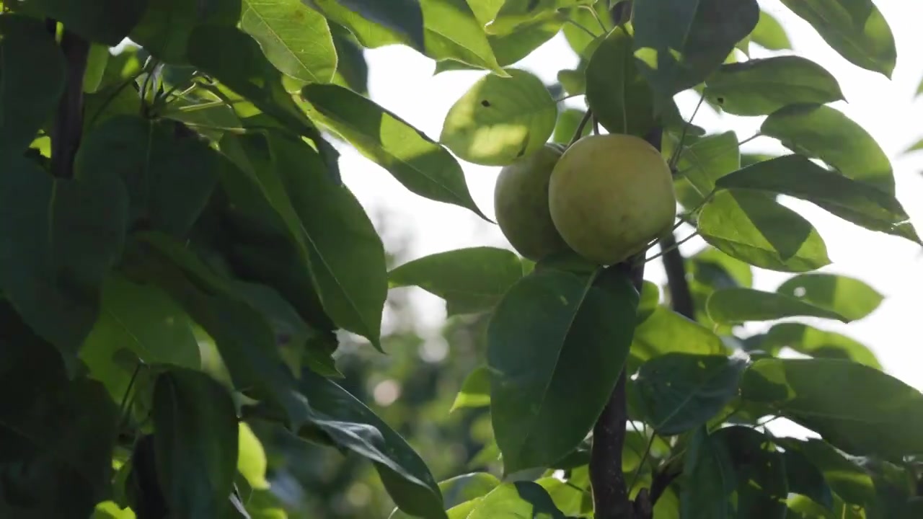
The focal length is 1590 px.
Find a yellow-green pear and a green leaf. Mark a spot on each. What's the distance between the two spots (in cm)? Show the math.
Yellow-green pear: at (611, 197), depth: about 85.0 cm
Green leaf: at (320, 227), depth: about 78.5 cm
Difference in the image plane: about 15.1 cm
Depth difference = 85.0 - 78.5 = 6.5 cm
Distance = sqrt(difference in the image plane^2 + depth difference^2) = sqrt(15.1^2 + 6.5^2) = 16.4 cm
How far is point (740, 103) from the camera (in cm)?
90.6
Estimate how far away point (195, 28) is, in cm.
73.7
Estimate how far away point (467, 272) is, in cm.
93.8
